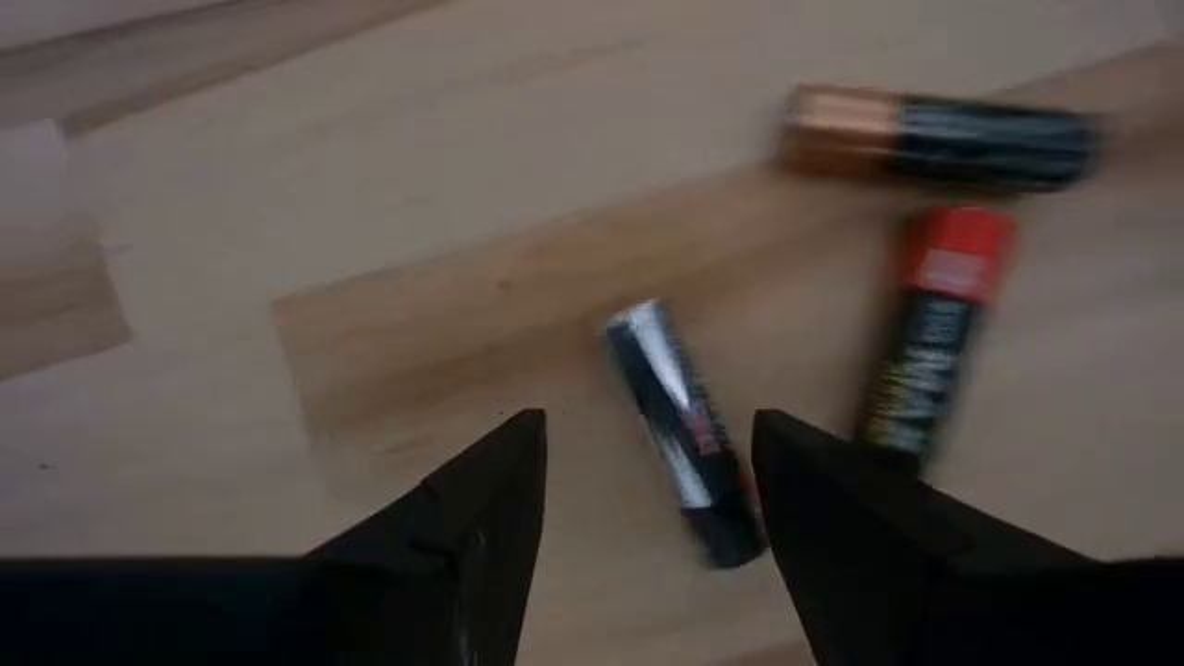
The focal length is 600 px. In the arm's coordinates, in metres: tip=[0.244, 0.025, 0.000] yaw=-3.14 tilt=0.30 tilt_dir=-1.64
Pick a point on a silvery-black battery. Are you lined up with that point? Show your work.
Silvery-black battery: pixel (683, 430)
Going straight down, the gripper lands at: (649, 439)
Offset right in the picture ~ 0.006 m
Offset up in the picture ~ 0.002 m
Picture right, in the arm's axes = (cos(yaw), sin(yaw)) = (cos(-3.14), sin(-3.14)) = (-1.000, -0.002)
Picture up, in the arm's axes = (-sin(yaw), cos(yaw)) = (0.002, -1.000)
Move = offset right * picture right + offset up * picture up = 0.006 * (-1.000, -0.002) + 0.002 * (0.002, -1.000) = (-0.006, -0.002) m
Target = tip + move = (0.244, 0.025) + (-0.006, -0.002) = (0.238, 0.023) m
Distance to move = sqrt((-0.006)**2 + (-0.002)**2) = 0.006 m
Lined up (within 0.02 m)? 0.006 < 0.02, so yes
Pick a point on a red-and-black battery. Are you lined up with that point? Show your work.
Red-and-black battery: pixel (935, 330)
Going straight down, the gripper lands at: (649, 439)
Offset right in the picture ~ 0.049 m
Offset up in the picture ~ 0.021 m
Picture right, in the arm's axes = (cos(yaw), sin(yaw)) = (cos(-3.14), sin(-3.14)) = (-1.000, -0.002)
Picture up, in the arm's axes = (-sin(yaw), cos(yaw)) = (0.002, -1.000)
Move = offset right * picture right + offset up * picture up = 0.049 * (-1.000, -0.002) + 0.021 * (0.002, -1.000) = (-0.049, -0.021) m
Target = tip + move = (0.244, 0.025) + (-0.049, -0.021) = (0.195, 0.004) m
Distance to move = sqrt((-0.049)**2 + (-0.021)**2) = 0.053 m
Lined up (within 0.02 m)? 0.053 >= 0.02, so no
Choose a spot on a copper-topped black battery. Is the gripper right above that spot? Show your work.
Copper-topped black battery: pixel (935, 137)
Going straight down, the gripper lands at: (649, 439)
Offset right in the picture ~ 0.046 m
Offset up in the picture ~ 0.053 m
Picture right, in the arm's axes = (cos(yaw), sin(yaw)) = (cos(-3.14), sin(-3.14)) = (-1.000, -0.002)
Picture up, in the arm's axes = (-sin(yaw), cos(yaw)) = (0.002, -1.000)
Move = offset right * picture right + offset up * picture up = 0.046 * (-1.000, -0.002) + 0.053 * (0.002, -1.000) = (-0.046, -0.053) m
Target = tip + move = (0.244, 0.025) + (-0.046, -0.053) = (0.198, -0.028) m
Distance to move = sqrt((-0.046)**2 + (-0.053)**2) = 0.070 m
Lined up (within 0.02 m)? 0.070 >= 0.02, so no
